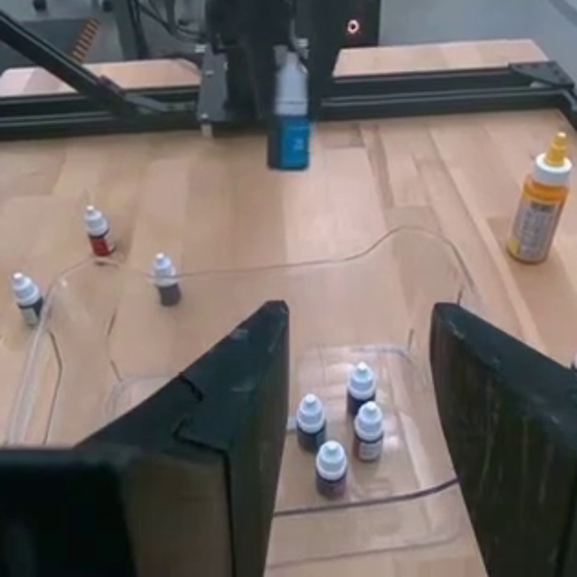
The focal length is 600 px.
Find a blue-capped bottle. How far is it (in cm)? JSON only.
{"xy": [288, 154], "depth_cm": 26.1}
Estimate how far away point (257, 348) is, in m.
0.09
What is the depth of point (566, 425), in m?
0.06
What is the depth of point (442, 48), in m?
0.84
